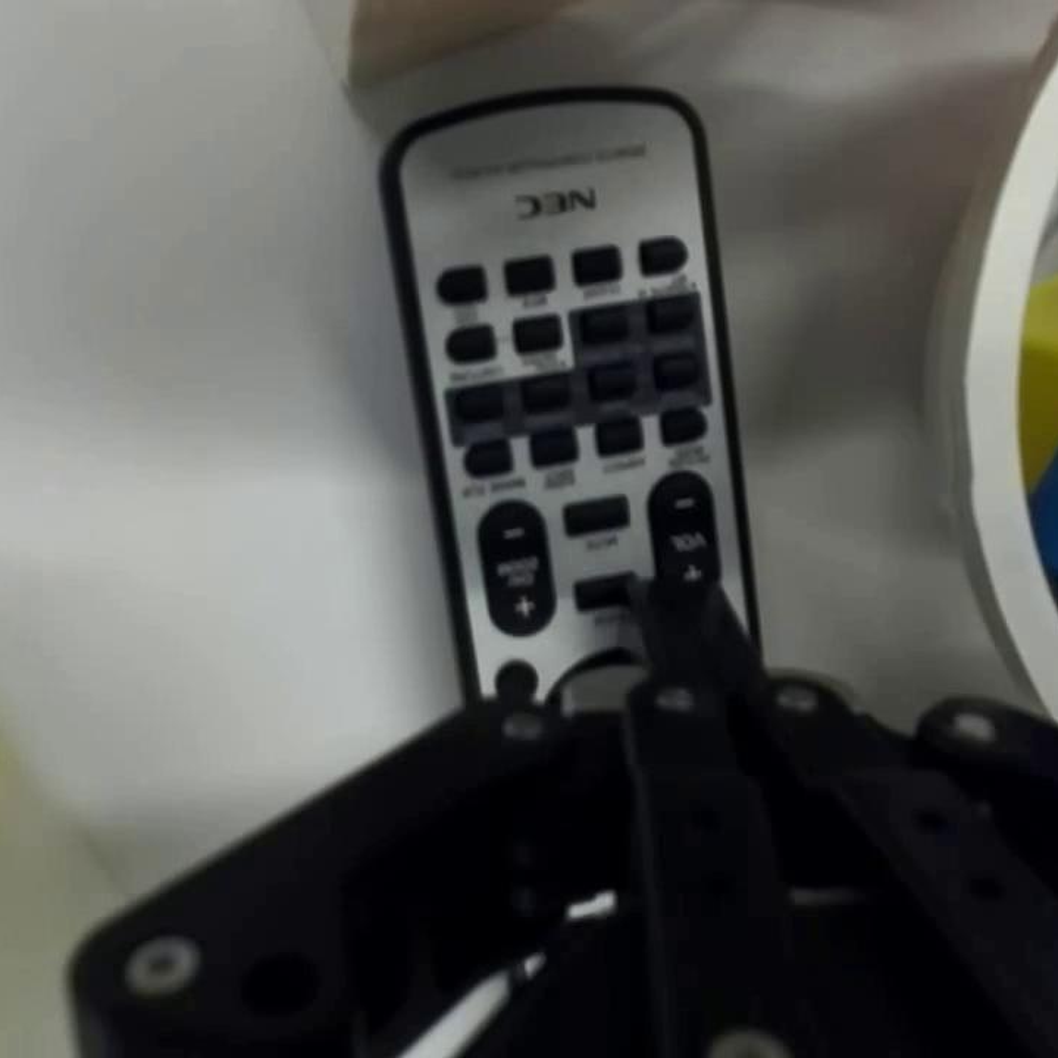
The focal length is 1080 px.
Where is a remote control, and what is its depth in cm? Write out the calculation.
Pixel: (547, 193)
Opposite edges: (533, 95), (616, 656)
Span in the image = √((616 - 533)² + (656 - 95)²) = 567 px
Physical span ≈ 9.4 cm
Depth = focal length × physical span / span in the image = 1080 × 9.4 / 567 = 17.9 cm
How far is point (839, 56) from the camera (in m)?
0.189
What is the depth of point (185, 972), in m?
0.085
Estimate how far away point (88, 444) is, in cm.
18.3
